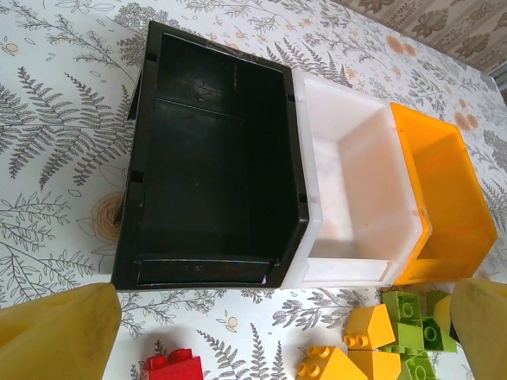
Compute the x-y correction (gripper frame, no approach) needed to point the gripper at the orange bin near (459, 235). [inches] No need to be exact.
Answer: Move the gripper 8 inches to the right and 6 inches down.
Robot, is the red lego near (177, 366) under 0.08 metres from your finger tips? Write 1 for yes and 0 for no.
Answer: 0
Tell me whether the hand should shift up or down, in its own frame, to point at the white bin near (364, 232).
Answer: To aim directly at the white bin near (364, 232), the end effector must shift, in its own frame, down.
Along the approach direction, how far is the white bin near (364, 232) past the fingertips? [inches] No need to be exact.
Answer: 8 inches.
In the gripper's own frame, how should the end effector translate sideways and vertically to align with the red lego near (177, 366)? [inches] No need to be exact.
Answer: The in-plane displacement from the gripper axis to the red lego near (177, 366) amounts to 3 inches to the left and 5 inches down.
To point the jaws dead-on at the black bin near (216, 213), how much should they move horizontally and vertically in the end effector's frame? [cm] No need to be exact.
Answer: The sideways and vertical offset from the gripper's axis to the black bin near (216, 213) is 6 centimetres to the left and 8 centimetres down.
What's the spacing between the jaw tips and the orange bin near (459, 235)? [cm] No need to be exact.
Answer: 36 centimetres away.
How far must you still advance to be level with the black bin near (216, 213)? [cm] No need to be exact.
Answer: The black bin near (216, 213): 17 centimetres.
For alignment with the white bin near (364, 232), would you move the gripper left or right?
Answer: That's right.
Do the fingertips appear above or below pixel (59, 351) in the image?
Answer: The fingertips appear above pixel (59, 351) in the image.
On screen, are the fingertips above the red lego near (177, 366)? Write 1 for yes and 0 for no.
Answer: 1.
